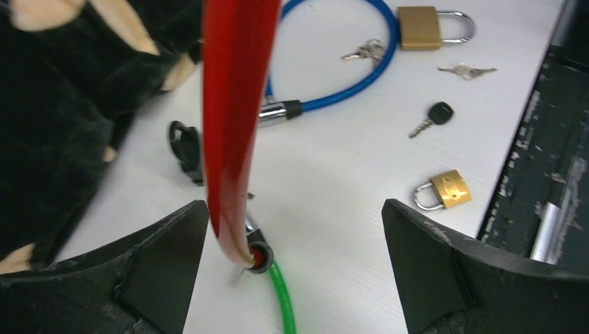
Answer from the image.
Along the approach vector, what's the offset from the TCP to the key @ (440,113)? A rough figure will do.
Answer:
20cm in the pointing direction.
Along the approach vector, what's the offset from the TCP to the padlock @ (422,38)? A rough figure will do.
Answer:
29cm in the pointing direction.
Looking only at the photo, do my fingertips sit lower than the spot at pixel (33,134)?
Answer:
Yes.
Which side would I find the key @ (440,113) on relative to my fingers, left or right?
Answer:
The key @ (440,113)? right.
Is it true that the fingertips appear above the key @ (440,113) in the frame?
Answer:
No.
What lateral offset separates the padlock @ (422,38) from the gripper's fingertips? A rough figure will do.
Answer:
It's 16cm to the right.
